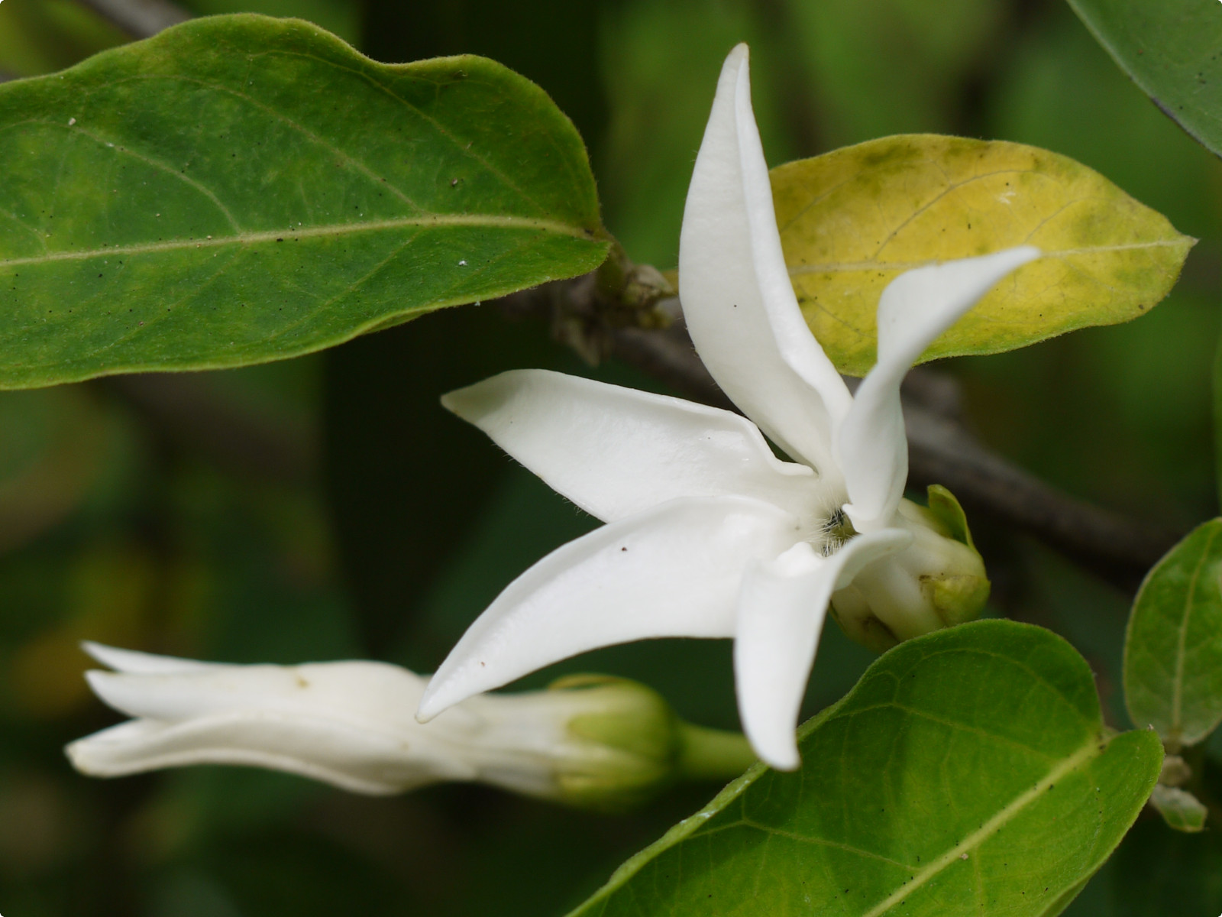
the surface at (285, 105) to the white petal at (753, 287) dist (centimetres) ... 2.3
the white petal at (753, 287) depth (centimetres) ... 6.9
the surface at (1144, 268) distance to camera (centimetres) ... 7.6
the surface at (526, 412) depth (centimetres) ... 7.4
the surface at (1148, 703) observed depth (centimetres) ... 8.0
